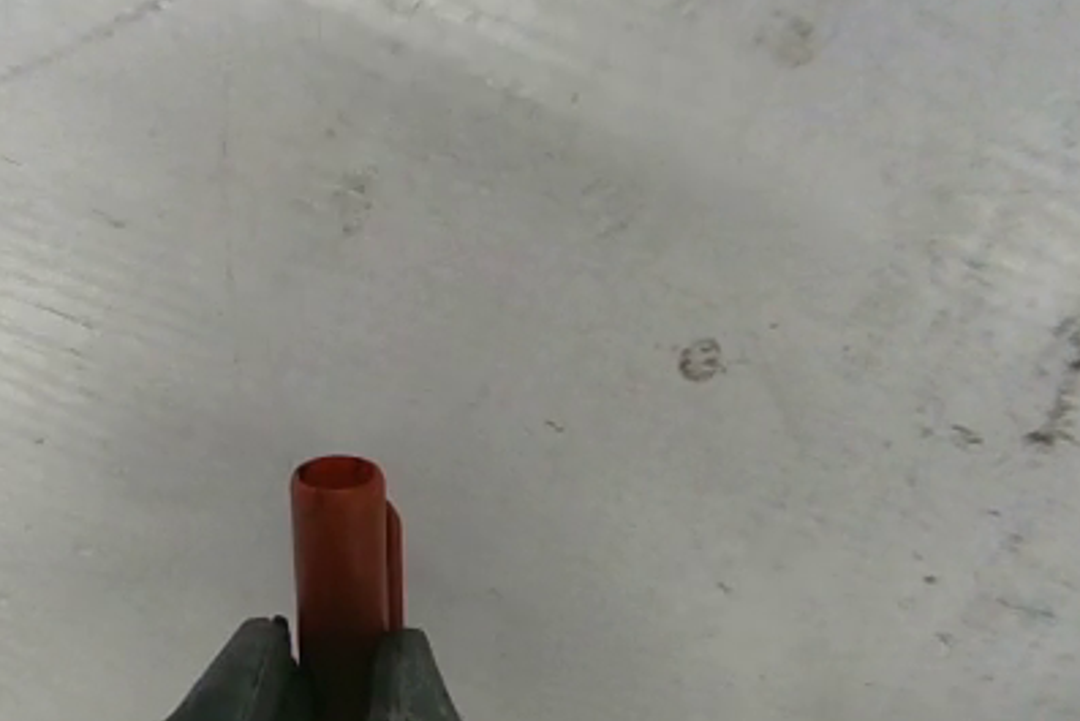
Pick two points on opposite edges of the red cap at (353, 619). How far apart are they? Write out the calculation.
Actual span ≈ 1.3 cm
Opposite edges: (299, 622), (405, 617)
Span in pixels = sqrt((405 - 299)^2 + (622 - 617)^2) = 106 px
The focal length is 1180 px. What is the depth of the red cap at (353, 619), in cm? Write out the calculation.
Depth = focal length * actual span / span in pixels = 1180 * 1.3 / 106 = 14.5 cm
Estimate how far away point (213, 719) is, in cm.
10.7
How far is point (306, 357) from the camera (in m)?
0.172
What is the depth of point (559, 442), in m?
0.181
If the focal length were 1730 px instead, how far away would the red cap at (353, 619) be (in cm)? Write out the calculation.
Depth = focal length * actual span / span in pixels = 1730 * 1.3 / 106 = 21.2 cm
